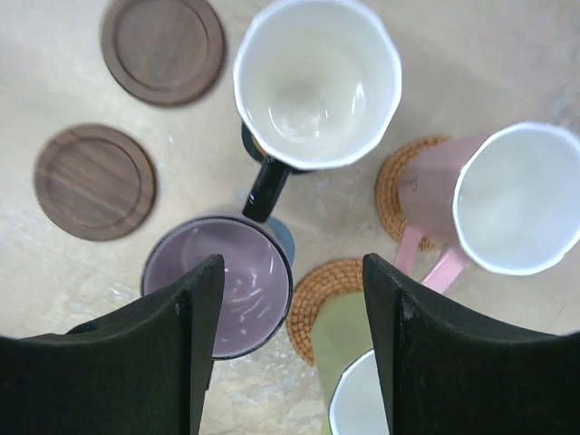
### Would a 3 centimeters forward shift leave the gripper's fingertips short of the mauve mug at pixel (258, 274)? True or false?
true

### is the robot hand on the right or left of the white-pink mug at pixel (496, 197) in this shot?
left

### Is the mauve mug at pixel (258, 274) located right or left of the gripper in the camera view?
left

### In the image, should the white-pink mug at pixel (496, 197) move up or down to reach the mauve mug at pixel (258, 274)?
down

